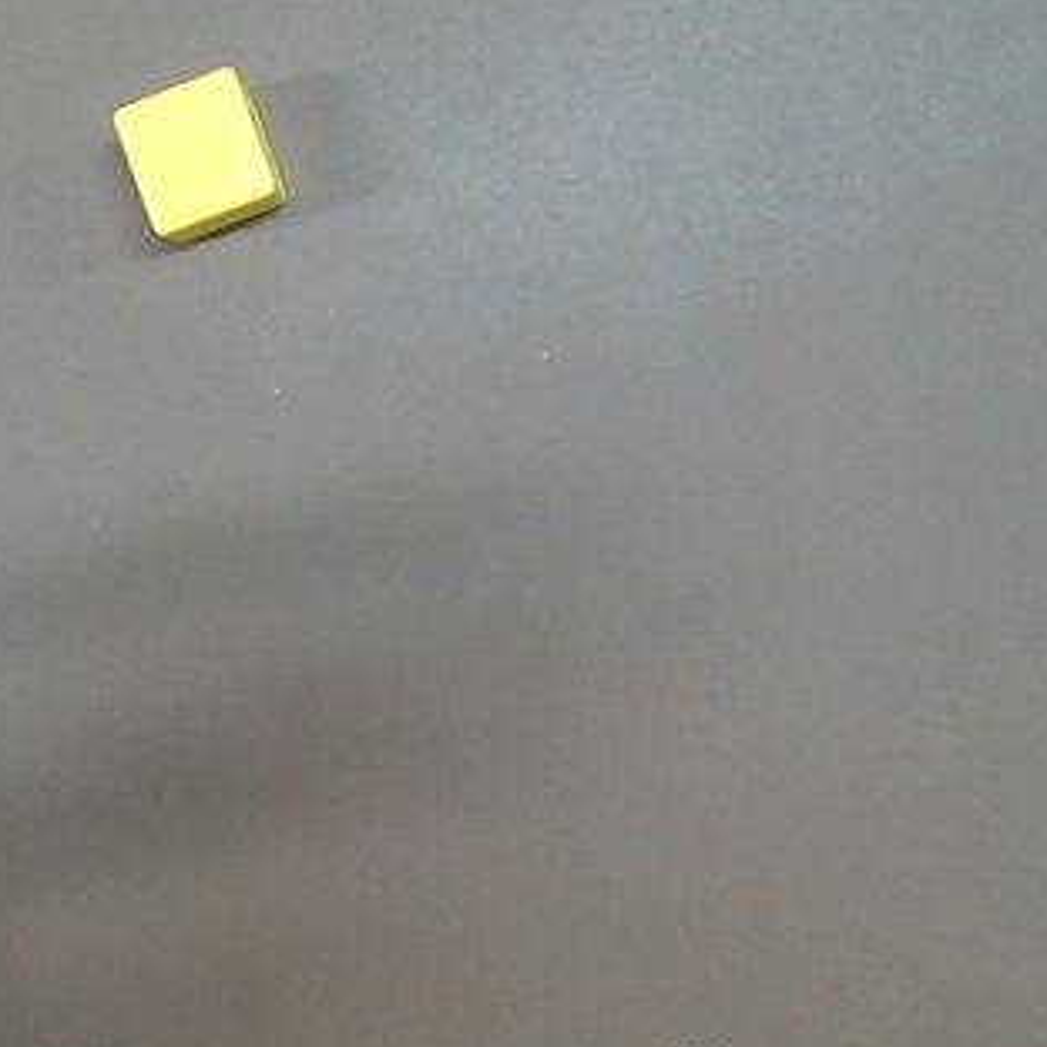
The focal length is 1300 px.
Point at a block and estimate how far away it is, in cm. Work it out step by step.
Pixel: (196, 135)
Opposite edges: (173, 89), (226, 227)
Apparent size = √((226 - 173)² + (227 - 89)²) = 148 px
True size ≈ 5.4 cm
Depth = focal length · true size / apparent size = 1300 · 5.4 / 148 = 47.4 cm
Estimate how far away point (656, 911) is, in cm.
59.8
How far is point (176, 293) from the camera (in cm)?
54.9
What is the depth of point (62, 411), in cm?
56.3
